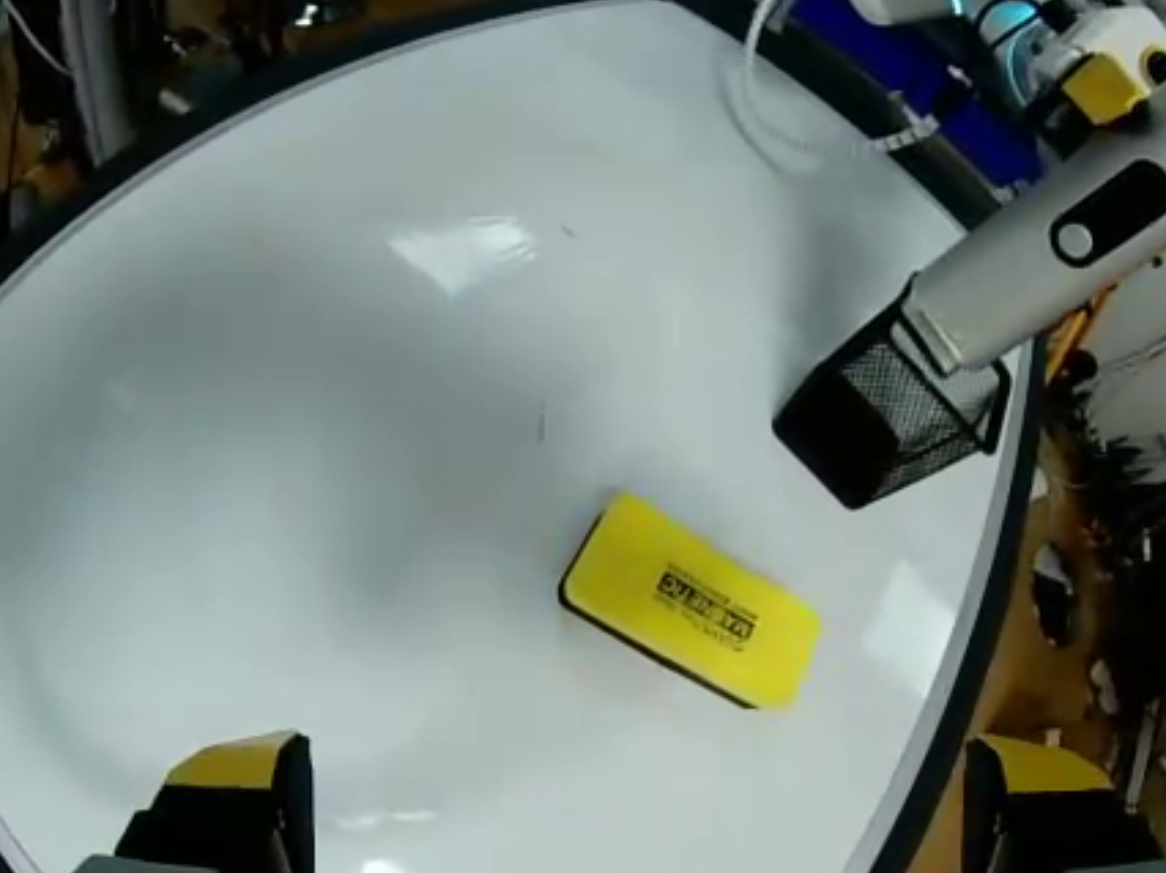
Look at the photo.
How far is the eraser at <691, 600> from where the picture was taken? Use cm. No need to be exact. Don't use digits.
Answer:
twenty-two centimetres
How far should the jaws open to grab the eraser at <691, 600>? Use cm. No need to be exact. Don't use digits.
Answer:
five centimetres
